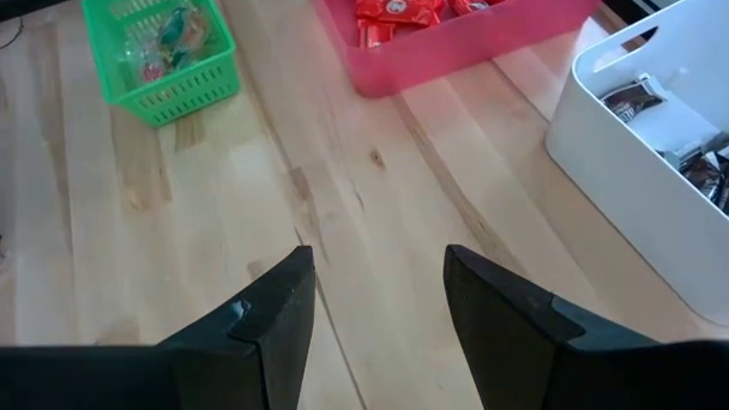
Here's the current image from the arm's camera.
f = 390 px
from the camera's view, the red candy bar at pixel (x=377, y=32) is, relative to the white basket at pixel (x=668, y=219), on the left.
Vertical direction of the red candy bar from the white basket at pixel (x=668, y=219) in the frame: up
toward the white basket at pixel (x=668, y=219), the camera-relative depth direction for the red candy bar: closer
